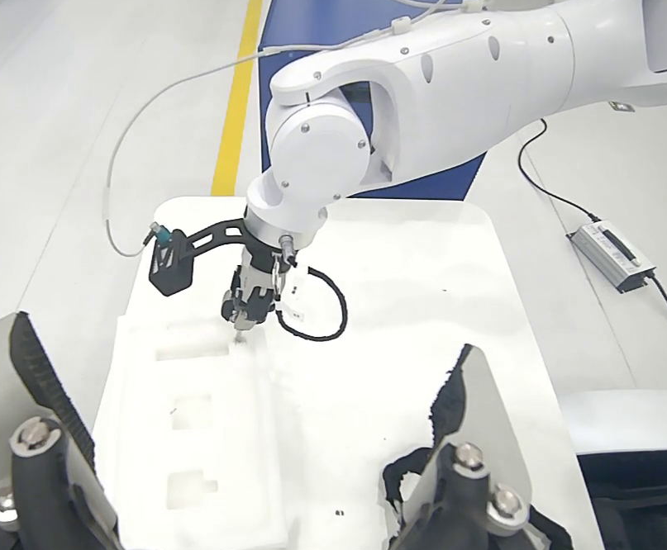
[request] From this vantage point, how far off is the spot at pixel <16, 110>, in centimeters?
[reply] 191.4 cm
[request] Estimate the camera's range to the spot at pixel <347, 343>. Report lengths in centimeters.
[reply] 56.4 cm
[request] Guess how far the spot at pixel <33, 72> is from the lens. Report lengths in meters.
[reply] 2.182 m
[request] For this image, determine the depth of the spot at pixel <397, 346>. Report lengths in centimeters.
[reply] 57.2 cm
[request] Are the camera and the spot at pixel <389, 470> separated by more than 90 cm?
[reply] Nope
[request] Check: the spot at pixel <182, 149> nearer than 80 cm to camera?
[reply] Nope
